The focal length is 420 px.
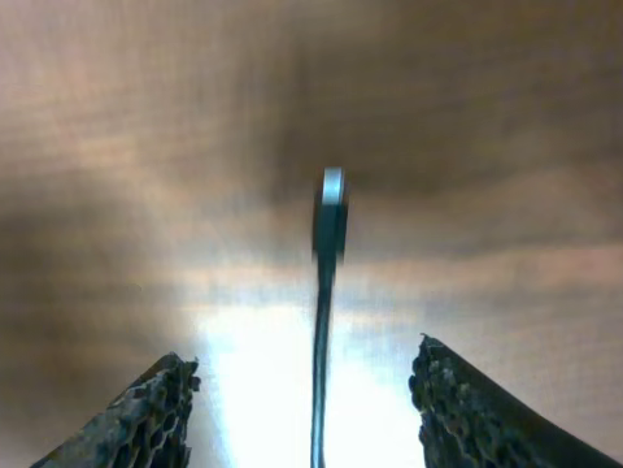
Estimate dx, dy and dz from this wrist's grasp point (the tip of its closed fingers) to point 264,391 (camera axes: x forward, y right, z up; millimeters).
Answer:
(67, -13, -26)

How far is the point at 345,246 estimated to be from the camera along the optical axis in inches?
6.09

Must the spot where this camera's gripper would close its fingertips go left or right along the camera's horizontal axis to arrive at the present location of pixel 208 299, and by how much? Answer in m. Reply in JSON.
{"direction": "left", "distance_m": 0.034}

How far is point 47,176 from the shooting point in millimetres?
156

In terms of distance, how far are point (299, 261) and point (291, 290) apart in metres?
0.01

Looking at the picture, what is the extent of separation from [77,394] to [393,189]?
149 mm

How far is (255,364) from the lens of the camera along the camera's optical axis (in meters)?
0.16

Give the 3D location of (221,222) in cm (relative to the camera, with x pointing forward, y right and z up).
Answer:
(15.6, -3.4, 0.4)

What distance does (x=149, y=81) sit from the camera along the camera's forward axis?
15.1 centimetres

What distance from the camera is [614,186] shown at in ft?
0.49

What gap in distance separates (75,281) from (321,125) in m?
0.11

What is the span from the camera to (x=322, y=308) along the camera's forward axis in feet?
0.52

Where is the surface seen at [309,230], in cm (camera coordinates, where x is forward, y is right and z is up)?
(15.5, -0.1, 0.1)

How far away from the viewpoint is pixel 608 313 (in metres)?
0.15

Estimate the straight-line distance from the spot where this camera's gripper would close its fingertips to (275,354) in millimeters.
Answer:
66

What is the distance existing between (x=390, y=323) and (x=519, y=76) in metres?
0.10

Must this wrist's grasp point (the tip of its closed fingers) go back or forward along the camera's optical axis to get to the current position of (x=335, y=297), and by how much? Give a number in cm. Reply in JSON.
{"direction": "forward", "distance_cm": 6.2}

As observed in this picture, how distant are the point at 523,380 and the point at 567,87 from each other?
0.10 metres

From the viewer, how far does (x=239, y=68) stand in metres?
0.15

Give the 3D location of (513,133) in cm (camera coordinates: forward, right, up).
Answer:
(14.9, 6.9, 3.5)

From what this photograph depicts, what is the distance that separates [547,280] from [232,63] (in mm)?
136

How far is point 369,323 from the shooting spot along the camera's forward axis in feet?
0.52
